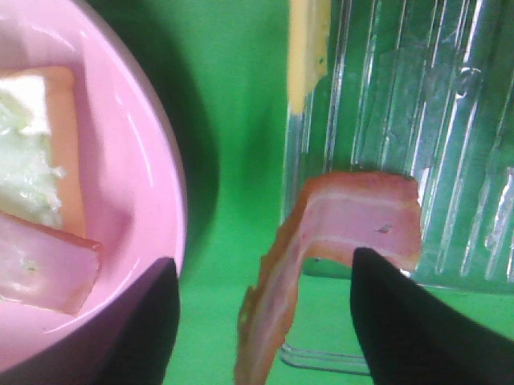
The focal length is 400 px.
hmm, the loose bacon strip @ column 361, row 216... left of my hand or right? right
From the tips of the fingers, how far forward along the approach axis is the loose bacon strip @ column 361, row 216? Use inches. approximately 2.3 in
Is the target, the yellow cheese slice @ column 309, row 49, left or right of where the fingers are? right
